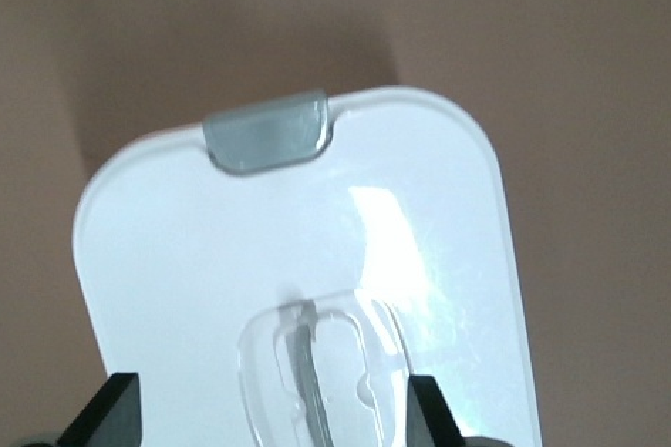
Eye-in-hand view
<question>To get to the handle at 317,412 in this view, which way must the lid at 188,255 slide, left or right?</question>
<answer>right</answer>
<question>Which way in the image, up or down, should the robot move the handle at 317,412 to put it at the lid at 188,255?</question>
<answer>up</answer>
